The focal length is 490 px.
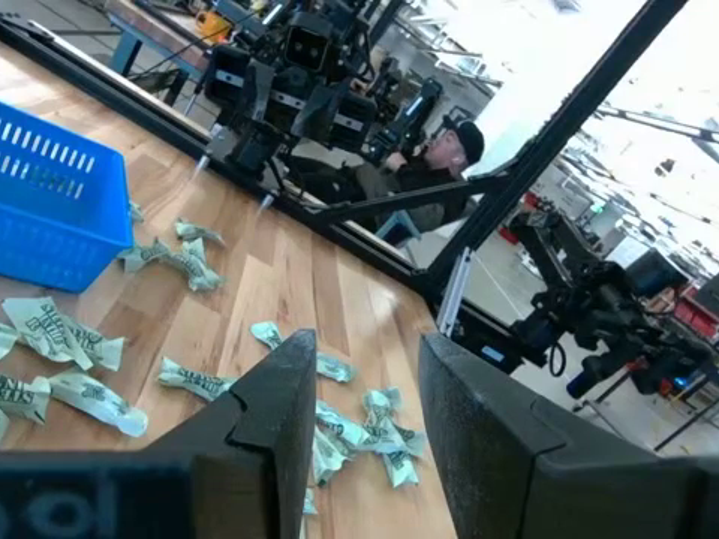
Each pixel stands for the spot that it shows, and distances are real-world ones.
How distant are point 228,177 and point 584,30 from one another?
320.6 centimetres

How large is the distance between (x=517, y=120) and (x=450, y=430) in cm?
335.0

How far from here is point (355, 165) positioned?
6.073 feet

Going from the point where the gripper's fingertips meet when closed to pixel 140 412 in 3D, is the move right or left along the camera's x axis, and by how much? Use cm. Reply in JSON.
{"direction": "left", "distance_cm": 12.5}

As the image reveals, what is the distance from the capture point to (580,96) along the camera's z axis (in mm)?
698

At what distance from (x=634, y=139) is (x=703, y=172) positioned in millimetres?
475

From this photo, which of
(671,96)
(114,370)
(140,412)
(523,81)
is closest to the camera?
(140,412)

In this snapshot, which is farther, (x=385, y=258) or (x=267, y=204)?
(x=385, y=258)

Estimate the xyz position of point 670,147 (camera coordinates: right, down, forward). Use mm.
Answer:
(2109, -831, 3423)

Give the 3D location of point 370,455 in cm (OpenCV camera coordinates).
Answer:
(0.8, 14.8, 38.6)

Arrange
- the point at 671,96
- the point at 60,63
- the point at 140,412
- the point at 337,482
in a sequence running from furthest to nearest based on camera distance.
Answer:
the point at 671,96 > the point at 60,63 > the point at 337,482 > the point at 140,412

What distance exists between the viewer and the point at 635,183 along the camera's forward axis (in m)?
3.494

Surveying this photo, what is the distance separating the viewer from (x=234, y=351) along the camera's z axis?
15.19 inches

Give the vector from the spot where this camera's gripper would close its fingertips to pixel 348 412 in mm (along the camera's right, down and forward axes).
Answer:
(-14, 103, 306)

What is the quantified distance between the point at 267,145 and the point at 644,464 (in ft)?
2.303

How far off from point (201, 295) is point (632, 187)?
3747mm

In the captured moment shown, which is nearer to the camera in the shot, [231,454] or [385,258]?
[231,454]

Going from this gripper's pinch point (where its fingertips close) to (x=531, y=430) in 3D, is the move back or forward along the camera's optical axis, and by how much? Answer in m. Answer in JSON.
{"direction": "back", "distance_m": 0.042}

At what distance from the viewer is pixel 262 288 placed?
1.645ft

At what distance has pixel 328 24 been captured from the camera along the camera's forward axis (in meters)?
0.530

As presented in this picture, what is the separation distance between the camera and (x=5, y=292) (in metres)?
0.287

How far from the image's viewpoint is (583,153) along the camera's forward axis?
11.995 feet

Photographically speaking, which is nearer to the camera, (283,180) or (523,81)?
(283,180)

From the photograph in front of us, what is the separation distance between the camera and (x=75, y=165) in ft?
1.248

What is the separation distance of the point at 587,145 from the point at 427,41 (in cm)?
140.1

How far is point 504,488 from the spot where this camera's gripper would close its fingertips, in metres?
0.043

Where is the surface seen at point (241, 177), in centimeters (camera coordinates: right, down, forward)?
(-17.3, -13.4, 70.0)
